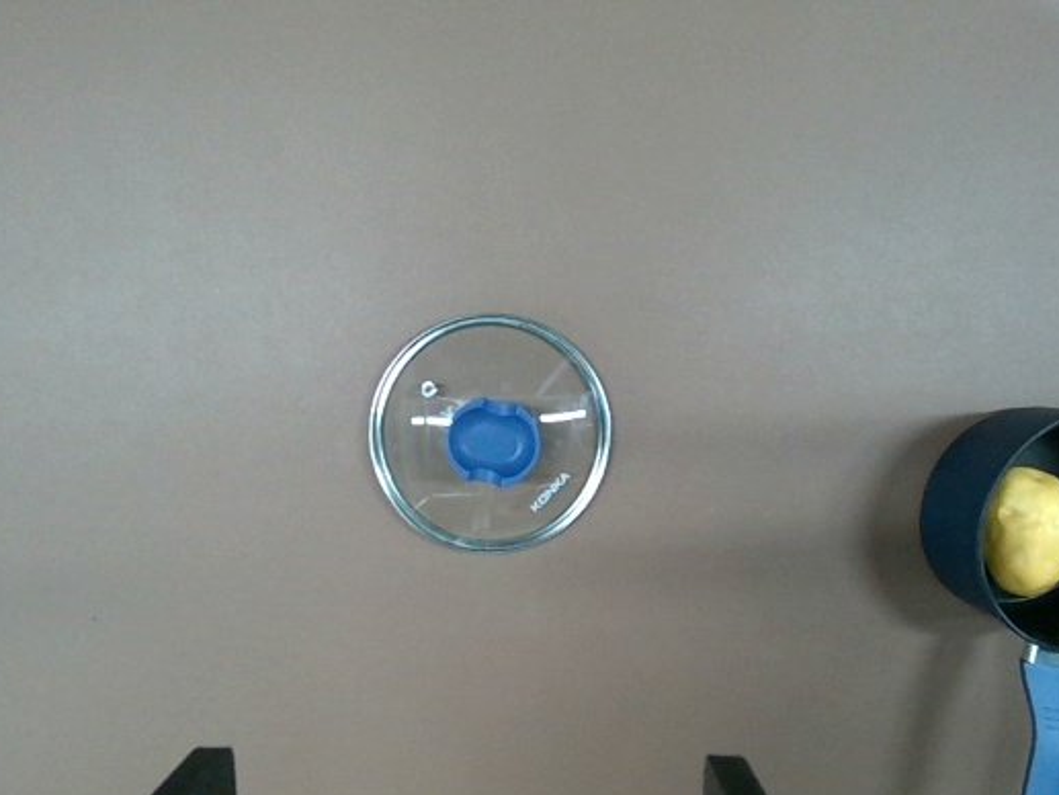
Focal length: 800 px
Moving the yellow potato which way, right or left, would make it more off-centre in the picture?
Right
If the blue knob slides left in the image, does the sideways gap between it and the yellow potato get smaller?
No
